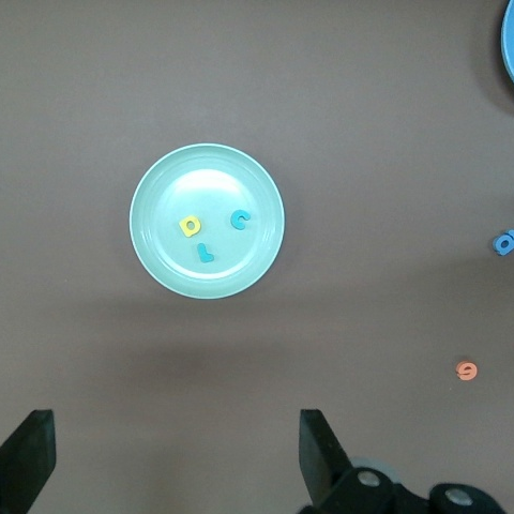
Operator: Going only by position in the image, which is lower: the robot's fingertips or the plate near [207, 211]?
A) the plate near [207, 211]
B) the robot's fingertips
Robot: B
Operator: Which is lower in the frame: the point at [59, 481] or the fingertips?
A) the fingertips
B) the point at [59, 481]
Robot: B
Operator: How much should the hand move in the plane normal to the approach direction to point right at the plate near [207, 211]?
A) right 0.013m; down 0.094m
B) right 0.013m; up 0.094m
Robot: B
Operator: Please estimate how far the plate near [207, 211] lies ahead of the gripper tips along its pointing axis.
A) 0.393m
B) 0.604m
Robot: A
